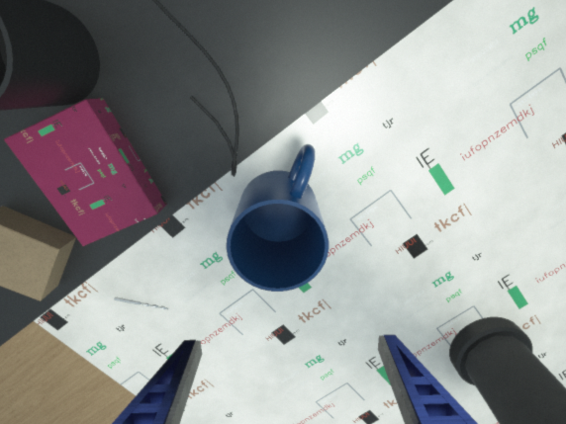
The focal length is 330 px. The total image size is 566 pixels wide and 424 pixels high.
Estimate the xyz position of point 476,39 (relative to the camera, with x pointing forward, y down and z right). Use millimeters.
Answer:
(275, -148, 166)

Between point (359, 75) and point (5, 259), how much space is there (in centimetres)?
36.3

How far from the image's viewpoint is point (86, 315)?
14.60 inches

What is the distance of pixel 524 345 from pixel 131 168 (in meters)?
0.449

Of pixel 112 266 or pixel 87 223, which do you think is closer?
pixel 87 223

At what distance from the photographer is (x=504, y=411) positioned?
30.5cm

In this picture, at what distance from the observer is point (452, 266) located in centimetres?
35.3

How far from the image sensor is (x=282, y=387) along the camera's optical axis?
1.352 feet

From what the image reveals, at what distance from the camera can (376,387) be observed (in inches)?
16.31

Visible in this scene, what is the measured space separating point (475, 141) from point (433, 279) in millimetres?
152

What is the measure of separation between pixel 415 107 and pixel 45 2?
300mm

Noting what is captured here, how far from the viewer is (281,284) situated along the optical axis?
263mm

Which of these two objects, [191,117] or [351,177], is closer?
[191,117]

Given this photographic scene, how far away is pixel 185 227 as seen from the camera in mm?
335

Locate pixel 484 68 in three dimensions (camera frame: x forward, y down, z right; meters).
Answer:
(0.283, -0.127, 0.178)

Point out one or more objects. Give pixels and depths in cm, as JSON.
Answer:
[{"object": "mug", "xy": [279, 230], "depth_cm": 33.2}, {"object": "box", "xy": [88, 170], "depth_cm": 28.4}]

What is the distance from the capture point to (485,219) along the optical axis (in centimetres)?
33.4

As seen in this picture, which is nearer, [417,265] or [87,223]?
[87,223]
